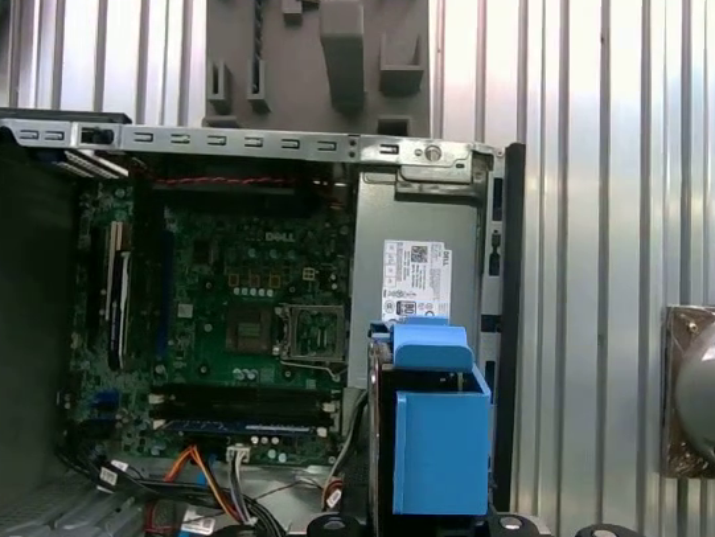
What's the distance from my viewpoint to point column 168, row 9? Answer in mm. Approximately 511 millimeters
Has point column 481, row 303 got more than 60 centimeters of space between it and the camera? Nope
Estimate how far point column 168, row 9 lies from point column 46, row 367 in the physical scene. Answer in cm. Approximately 34.4 centimeters
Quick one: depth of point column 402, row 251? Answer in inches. Approximately 13.0 inches
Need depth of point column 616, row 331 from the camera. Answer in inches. Approximately 18.9 inches
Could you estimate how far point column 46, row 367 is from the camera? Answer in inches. Approximately 17.1 inches
